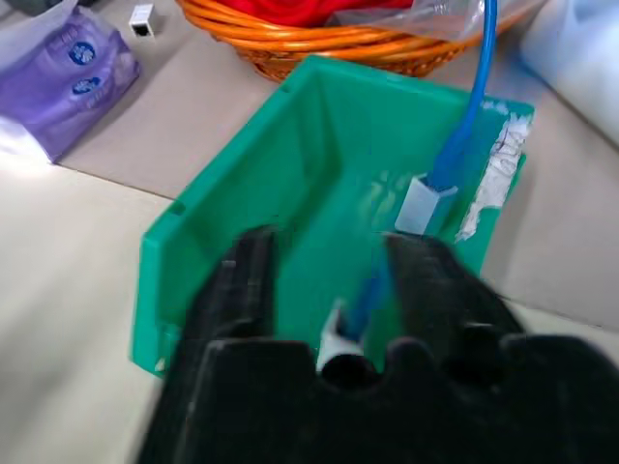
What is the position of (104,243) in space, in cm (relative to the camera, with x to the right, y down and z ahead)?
(-12.8, 0.7, 24.5)

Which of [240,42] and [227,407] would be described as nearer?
[227,407]

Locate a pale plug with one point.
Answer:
(333, 344)

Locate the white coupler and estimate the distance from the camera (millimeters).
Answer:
[426,206], 175 millimeters

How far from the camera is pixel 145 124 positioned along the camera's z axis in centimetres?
31.2

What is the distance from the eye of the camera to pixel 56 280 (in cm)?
23.3

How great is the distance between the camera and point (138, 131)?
307mm

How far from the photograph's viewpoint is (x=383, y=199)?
239mm

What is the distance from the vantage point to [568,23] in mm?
233

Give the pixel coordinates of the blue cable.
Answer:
(473, 107)

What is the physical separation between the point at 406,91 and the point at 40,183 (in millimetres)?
266

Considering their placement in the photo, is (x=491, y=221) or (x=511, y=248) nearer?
(x=491, y=221)

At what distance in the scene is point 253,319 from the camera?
70 millimetres

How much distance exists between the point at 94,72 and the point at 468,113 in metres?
0.281

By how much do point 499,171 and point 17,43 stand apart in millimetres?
322

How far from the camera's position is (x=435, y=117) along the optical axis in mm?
194

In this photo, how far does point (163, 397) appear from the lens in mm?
62

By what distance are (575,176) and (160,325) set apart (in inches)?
9.71

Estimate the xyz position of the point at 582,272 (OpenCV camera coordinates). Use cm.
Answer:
(14.5, 2.1, 19.7)
